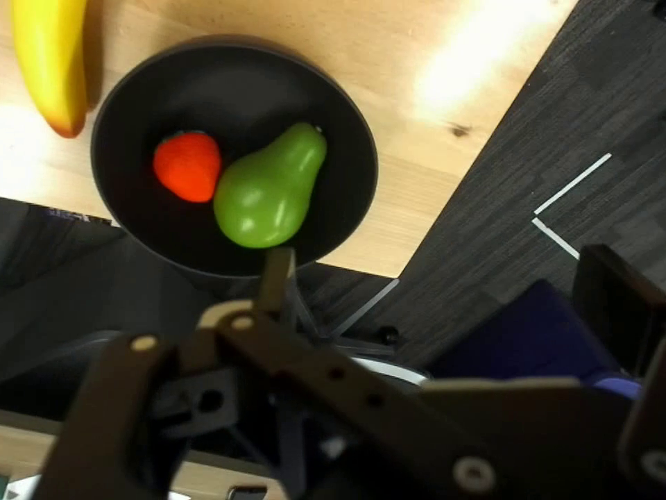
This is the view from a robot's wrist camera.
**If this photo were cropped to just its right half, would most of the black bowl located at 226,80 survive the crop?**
No.

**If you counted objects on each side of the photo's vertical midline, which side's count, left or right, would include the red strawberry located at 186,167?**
Left.

